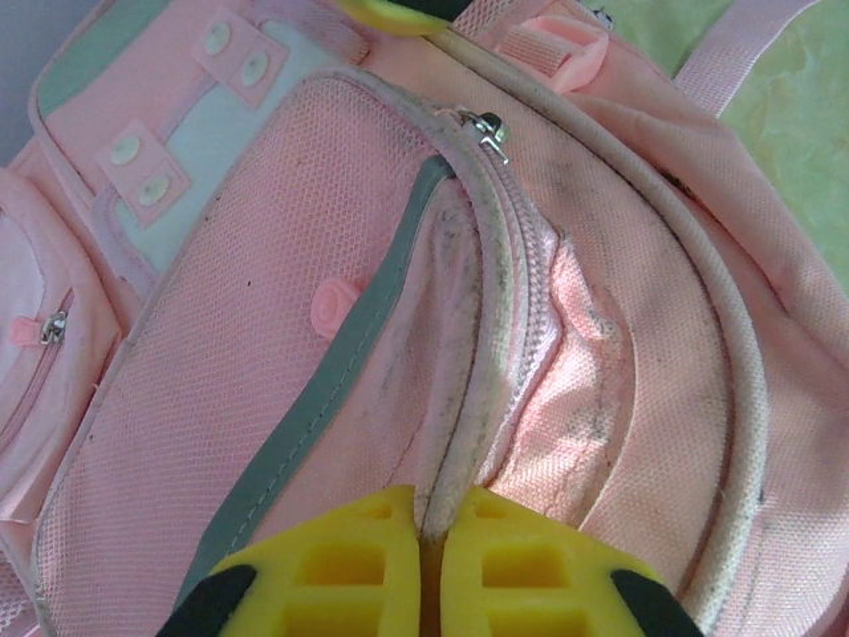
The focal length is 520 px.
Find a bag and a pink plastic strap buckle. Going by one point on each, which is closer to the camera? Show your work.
Bag: at (449, 262), depth ~ 9.4 cm
Pink plastic strap buckle: at (561, 49), depth ~ 16.3 cm
Comparison: 9.4 < 16.3
Answer: bag
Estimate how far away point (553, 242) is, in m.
0.10
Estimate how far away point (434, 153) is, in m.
0.11
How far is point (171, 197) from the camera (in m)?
0.19
